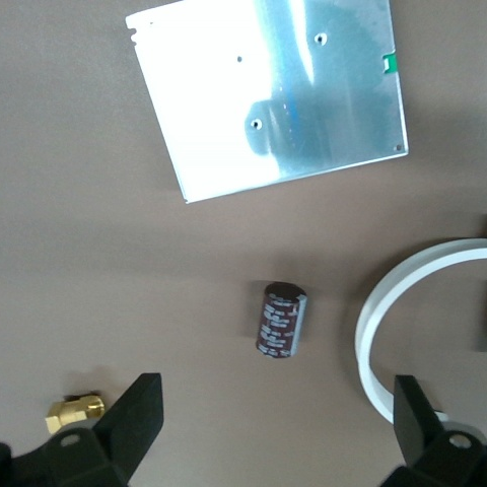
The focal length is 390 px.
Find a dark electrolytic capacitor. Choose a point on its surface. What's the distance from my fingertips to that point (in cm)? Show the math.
Where the fingertips would meet: pixel (277, 396), depth ≈ 16.4 cm
Dark electrolytic capacitor: pixel (284, 299), depth ≈ 26.4 cm
Ahead = object depth − fingertip depth = 26.4 − 16.4 = 10.0 cm
Right of the fingertips ≈ -0.2 cm
Down from the fingertips ≈ -2.7 cm
Distance = √(ahead² + right² + down²) = √(10.0² + (-0.2)² + (-2.7)²) = 10.4 cm
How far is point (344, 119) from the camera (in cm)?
21.1
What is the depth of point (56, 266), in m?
0.283
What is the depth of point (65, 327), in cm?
30.1
